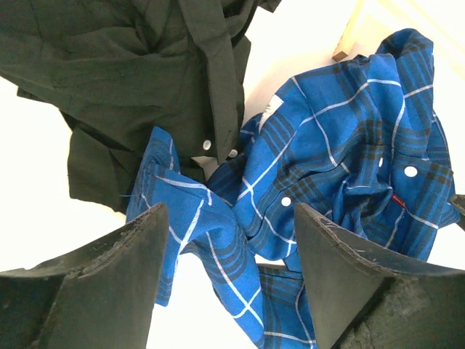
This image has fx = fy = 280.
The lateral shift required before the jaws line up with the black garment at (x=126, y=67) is 8 cm left.
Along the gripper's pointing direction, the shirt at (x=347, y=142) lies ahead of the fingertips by 14 cm.
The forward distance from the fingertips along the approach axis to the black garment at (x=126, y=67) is 13 cm.
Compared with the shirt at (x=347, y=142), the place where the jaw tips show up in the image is lower.
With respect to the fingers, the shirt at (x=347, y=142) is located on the right.
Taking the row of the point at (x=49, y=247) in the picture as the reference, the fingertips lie above it.
